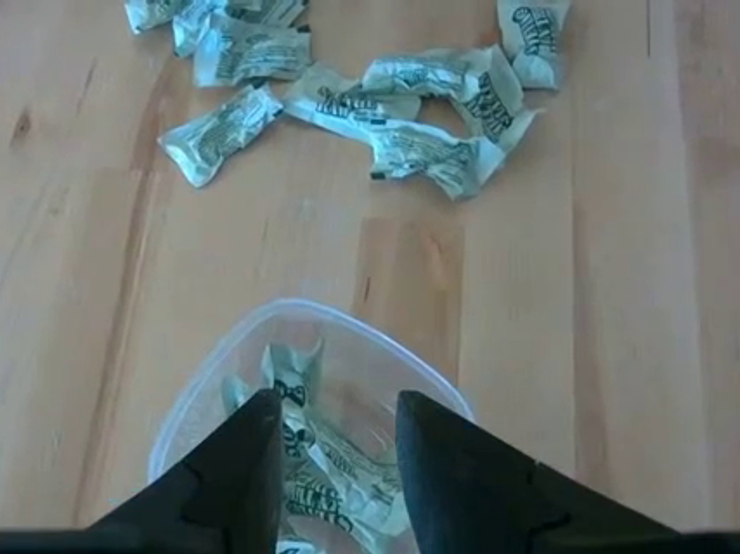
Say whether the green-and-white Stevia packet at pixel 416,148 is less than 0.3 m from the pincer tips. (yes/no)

Yes

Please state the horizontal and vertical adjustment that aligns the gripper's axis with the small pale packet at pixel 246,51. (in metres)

Left by 0.031 m; up by 0.083 m

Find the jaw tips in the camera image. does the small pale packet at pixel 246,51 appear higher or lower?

Higher

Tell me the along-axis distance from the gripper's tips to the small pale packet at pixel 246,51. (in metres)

About 0.194 m

